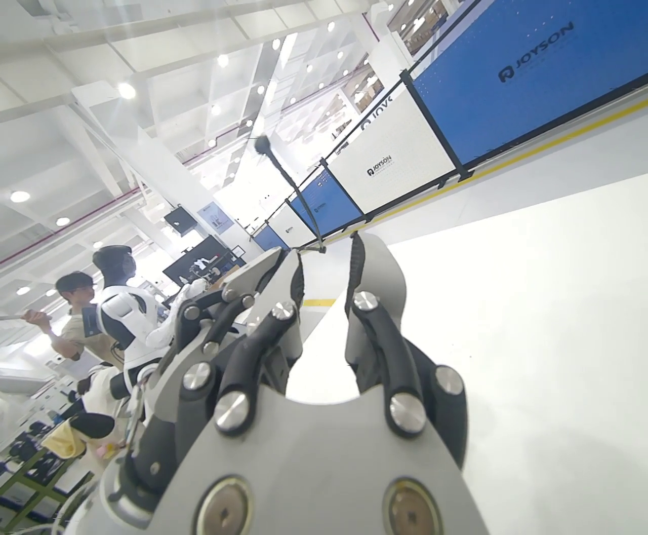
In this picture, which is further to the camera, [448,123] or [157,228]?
[157,228]

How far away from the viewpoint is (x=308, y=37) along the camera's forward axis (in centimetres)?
487.8

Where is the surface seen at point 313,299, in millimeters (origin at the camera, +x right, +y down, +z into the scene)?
(-154, 455, 2480)

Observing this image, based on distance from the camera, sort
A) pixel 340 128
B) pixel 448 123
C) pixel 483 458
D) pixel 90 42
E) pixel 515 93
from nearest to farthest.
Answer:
1. pixel 483 458
2. pixel 515 93
3. pixel 448 123
4. pixel 90 42
5. pixel 340 128

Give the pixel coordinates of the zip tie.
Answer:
(293, 188)

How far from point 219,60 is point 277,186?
2.631 metres

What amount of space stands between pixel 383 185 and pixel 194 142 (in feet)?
14.852

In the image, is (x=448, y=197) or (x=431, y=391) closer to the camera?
(x=431, y=391)

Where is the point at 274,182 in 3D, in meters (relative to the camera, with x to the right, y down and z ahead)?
(-1.398, -1.958, 5.965)

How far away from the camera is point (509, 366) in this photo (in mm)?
243

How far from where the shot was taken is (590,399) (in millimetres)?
186

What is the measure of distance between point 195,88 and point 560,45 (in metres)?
5.282

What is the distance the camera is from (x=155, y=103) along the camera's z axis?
3933mm

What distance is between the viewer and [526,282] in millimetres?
300

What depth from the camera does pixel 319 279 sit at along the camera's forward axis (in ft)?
9.136

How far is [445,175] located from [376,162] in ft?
2.383

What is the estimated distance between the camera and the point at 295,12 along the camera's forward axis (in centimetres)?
423.5

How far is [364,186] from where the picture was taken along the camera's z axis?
9.355 ft
